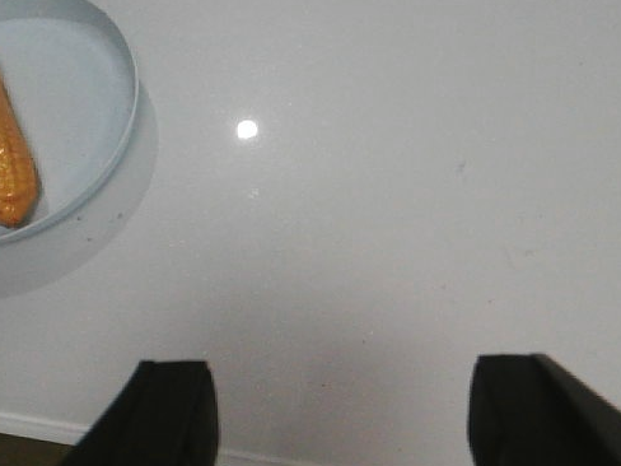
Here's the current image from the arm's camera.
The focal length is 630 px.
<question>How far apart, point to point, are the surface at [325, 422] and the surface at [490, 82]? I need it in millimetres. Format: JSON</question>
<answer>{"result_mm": 227}</answer>
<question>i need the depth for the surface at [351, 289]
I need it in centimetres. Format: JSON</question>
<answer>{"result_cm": 34}</answer>
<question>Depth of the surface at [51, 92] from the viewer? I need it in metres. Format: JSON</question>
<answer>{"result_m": 0.40}</answer>
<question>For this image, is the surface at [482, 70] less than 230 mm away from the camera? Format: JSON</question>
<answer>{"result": false}</answer>
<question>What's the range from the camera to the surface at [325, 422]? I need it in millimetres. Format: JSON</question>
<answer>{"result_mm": 312}</answer>
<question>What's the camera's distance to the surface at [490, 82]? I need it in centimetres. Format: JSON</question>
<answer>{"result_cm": 39}</answer>
